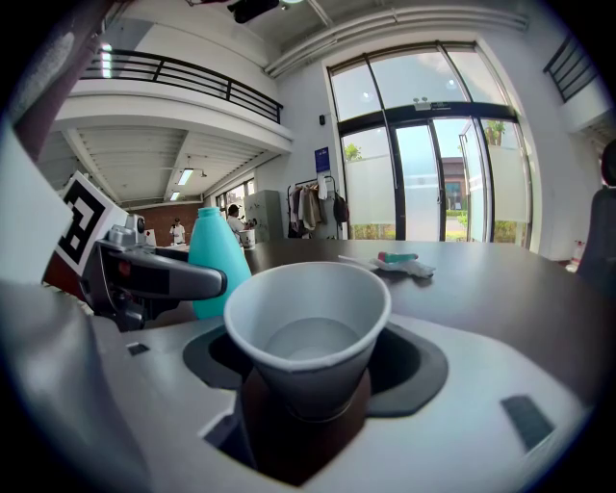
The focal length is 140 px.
What distance is the point at (407, 129) from the camera at in metres?
Answer:
Approx. 1.82 meters.
How much distance separates the camera from the point at (331, 203) in metres?
Answer:
Approx. 2.56 meters.
Could you tell me how far apart the point at (406, 230) and the point at (410, 198) really are in metres?
Answer:
Approx. 0.55 meters.
Is it the case that the point at (293, 177) lies farther from the camera than the point at (406, 230)? Answer yes or no.
Answer:
Yes.
hey which is further back, the point at (410, 198) or the point at (239, 148)
Answer:
The point at (239, 148).
quick q: the point at (404, 175) under 0.9 meters from the cam? Answer yes or no.
Answer:
No.
how far the point at (239, 148) from the point at (293, 177)
Answer in metres.
Answer:
Approx. 1.53 meters.
Give the 3D distance separating the point at (331, 203) and the point at (404, 175). Answer in metres.
Answer:
Approx. 1.37 meters.
